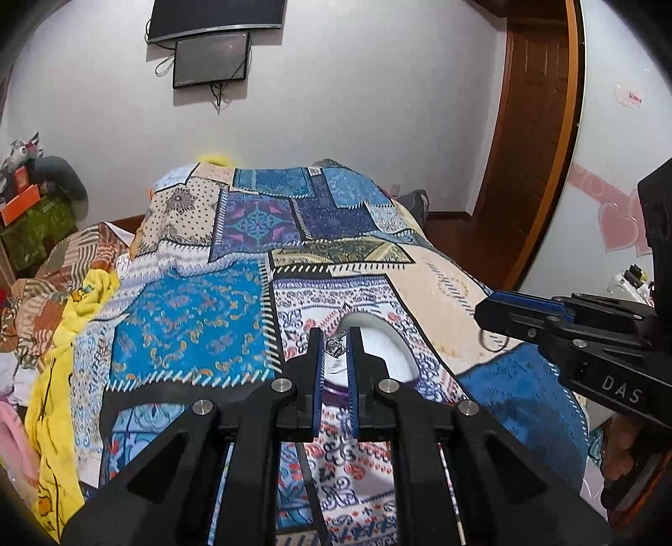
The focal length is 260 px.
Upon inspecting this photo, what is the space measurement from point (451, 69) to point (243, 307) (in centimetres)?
201.7

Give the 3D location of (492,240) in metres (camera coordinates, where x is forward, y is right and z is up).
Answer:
(1.854, 1.284, 0.250)

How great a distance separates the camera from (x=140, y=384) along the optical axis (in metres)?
0.188

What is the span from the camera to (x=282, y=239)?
0.549 meters

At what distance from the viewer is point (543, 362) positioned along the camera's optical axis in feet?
0.828

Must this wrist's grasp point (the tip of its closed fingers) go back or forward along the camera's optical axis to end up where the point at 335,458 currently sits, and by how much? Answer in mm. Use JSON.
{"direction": "forward", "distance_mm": 38}

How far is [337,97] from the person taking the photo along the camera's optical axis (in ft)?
4.155

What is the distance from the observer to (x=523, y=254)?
1045 mm

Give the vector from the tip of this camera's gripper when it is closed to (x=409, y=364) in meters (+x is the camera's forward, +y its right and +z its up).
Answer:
(0.089, 0.067, -0.051)

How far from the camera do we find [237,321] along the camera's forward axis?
295 millimetres

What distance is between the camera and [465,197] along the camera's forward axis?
6.818ft

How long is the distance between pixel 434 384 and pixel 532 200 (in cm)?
184.5

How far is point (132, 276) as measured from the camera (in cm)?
41.2

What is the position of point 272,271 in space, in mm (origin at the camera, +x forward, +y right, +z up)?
(362, -91, -1)

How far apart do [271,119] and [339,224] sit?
3.250ft

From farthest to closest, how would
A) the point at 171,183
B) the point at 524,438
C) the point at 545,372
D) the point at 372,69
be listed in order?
the point at 372,69, the point at 171,183, the point at 545,372, the point at 524,438

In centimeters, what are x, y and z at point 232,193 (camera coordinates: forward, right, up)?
(64.0, -28.2, 21.0)

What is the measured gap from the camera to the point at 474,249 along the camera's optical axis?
5.950 ft

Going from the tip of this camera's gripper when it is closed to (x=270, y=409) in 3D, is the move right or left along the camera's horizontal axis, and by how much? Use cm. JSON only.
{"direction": "left", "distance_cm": 2.0}

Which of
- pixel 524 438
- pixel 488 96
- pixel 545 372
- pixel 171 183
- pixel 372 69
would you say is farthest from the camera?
pixel 488 96

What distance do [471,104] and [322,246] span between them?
6.405 feet

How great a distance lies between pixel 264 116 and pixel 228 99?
9.19 inches

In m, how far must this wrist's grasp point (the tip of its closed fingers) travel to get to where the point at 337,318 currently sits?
0.176

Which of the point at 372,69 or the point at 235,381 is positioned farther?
the point at 372,69

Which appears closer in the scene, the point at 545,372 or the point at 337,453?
the point at 337,453

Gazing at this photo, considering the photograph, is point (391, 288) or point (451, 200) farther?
point (451, 200)

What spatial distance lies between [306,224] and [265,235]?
0.116 metres
